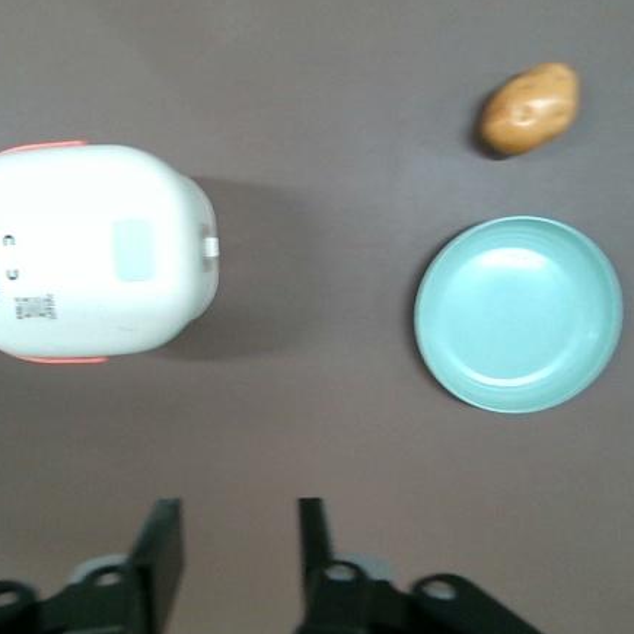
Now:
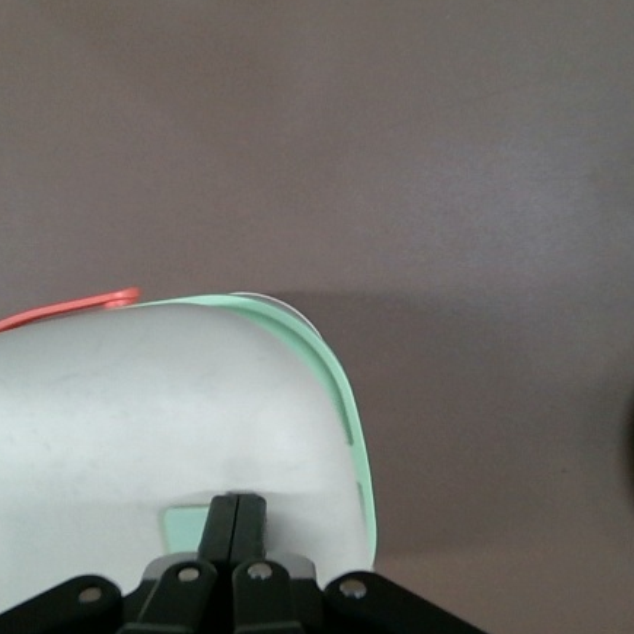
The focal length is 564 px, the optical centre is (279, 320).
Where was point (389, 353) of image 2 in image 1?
[258, 224]
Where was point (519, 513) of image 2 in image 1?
[331, 341]
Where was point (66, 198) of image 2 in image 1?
[59, 97]
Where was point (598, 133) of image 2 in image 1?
[409, 94]
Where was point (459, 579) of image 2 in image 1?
[288, 380]
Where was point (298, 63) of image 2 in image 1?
[219, 24]
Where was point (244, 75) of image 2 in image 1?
[183, 27]
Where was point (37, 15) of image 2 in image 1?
out of view
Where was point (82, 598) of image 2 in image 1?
on the gripper
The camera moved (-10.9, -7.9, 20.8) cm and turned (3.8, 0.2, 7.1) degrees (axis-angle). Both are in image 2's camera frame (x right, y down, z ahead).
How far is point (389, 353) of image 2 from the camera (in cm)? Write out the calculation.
Match in image 1: (258, 224)
Lens distortion: small
Corrected for the turn = (258, 224) rotated by (-3.8, -0.2, -7.1) degrees = (247, 265)
Disparity in x = 247 - 389 = -142 px
Pixels from centre = 247 - 279 = -32 px
Depth = (focal length × move right - pixels from centre × move ahead) / disparity = (564 × (-10.9) - (-32) × 20.8) / (-142) = (-6147.6 - (-665.6)) / (-142) = -5482 / (-142) = 38.6 cm
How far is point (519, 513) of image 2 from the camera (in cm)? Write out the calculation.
Match in image 1: (331, 341)
Lens distortion: small
Corrected for the turn = (331, 341) rotated by (-3.8, -0.2, -7.1) degrees = (334, 372)
Disparity in x = 334 - 519 = -185 px
Pixels from centre = 334 - 279 = 55 px
Depth = (focal length × move right - pixels from centre × move ahead) / disparity = (564 × (-10.9) - 55 × 20.8) / (-185) = (-6147.6 - 1144) / (-185) = -7291.6 / (-185) = 39.4 cm
